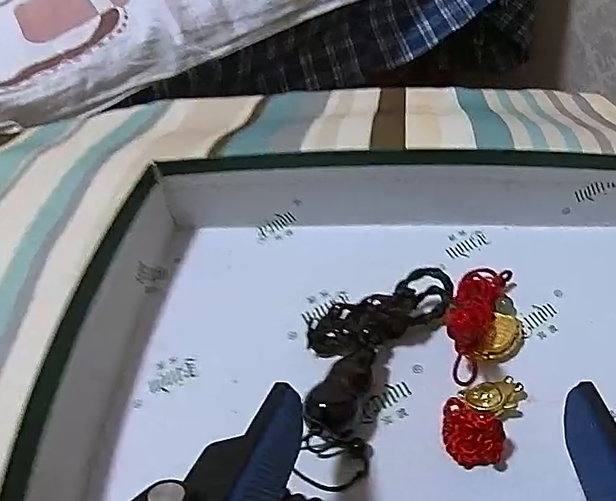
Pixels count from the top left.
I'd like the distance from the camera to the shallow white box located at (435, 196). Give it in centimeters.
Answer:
Approx. 19.1 cm
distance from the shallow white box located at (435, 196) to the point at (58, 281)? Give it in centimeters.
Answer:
Approx. 16.7 cm
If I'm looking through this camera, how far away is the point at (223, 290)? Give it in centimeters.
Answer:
Approx. 19.4 cm
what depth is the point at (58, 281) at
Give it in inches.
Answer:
Approx. 8.4 in
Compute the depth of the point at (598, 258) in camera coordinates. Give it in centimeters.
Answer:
Approx. 17.4 cm
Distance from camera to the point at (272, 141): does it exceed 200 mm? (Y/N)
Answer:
Y
